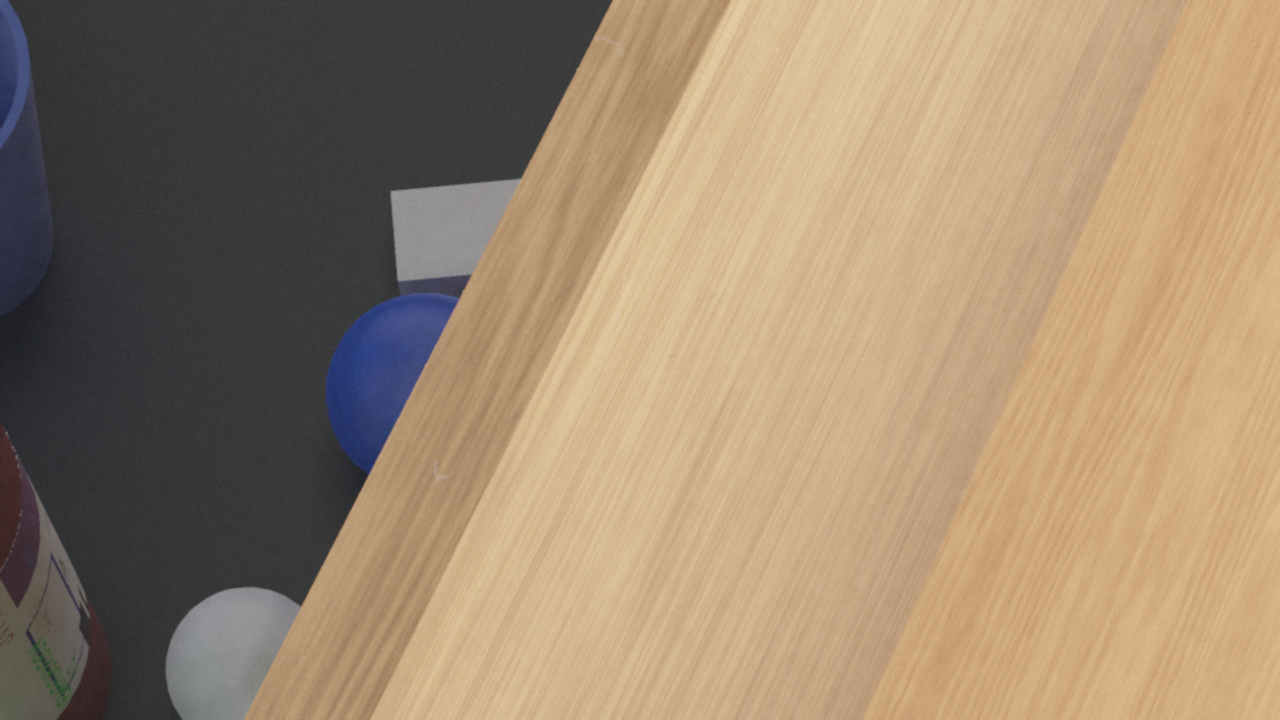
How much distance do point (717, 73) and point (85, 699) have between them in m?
0.389

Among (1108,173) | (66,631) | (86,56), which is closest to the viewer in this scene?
(66,631)

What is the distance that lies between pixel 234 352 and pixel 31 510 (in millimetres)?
170

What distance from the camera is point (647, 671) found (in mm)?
950

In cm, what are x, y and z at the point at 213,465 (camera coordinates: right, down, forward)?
(-12.4, 3.1, 108.0)

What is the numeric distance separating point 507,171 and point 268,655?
180 mm

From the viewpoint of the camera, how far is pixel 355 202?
3.642ft

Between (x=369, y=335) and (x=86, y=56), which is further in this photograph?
(x=86, y=56)

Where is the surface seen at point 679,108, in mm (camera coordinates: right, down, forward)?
(7, -47, 688)

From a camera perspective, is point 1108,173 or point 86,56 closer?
point 86,56

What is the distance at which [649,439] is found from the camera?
0.806 meters

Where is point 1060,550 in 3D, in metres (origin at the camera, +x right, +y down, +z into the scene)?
(0.195, 0.088, 1.721)

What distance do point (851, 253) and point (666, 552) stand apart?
0.453 feet

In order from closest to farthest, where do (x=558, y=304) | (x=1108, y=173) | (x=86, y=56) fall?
(x=558, y=304)
(x=86, y=56)
(x=1108, y=173)

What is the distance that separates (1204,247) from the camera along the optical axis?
177.6cm

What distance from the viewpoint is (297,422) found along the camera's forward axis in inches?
42.70

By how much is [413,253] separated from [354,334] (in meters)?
0.049

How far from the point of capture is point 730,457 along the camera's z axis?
93.8cm

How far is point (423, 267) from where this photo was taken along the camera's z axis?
108.3cm

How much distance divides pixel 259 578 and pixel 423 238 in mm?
110

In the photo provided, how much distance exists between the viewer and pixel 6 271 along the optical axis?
42.09 inches

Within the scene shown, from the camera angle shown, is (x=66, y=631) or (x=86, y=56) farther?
(x=86, y=56)

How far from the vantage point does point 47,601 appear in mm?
959
